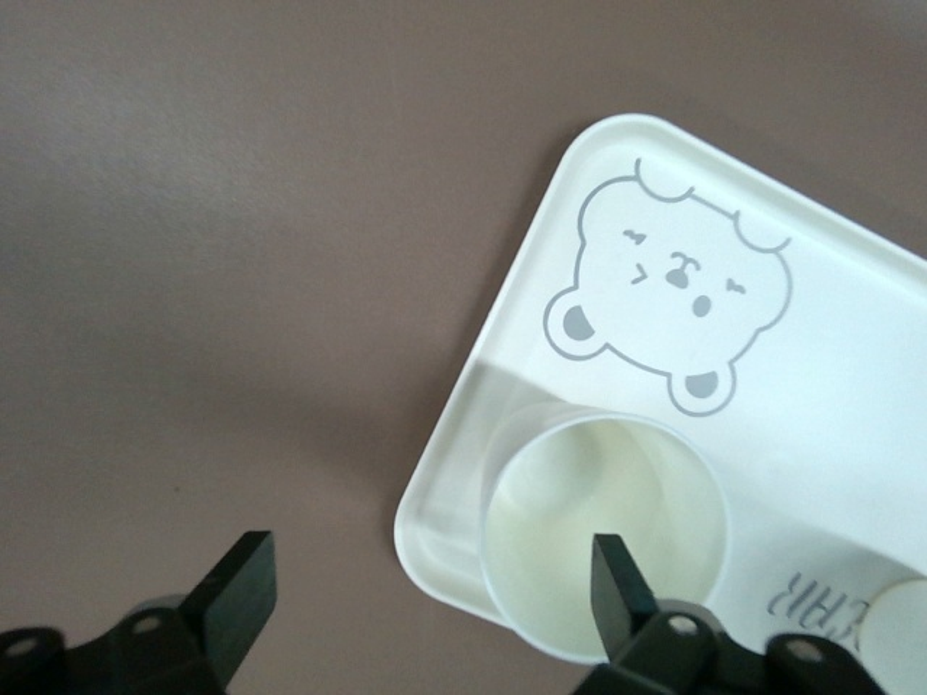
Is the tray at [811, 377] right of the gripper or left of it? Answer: Right
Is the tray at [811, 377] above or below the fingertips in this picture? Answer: Above
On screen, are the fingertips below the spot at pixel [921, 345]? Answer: Yes
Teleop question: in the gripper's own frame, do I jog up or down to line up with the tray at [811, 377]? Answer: Up
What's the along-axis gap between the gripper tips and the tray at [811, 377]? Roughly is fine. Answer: 9 cm
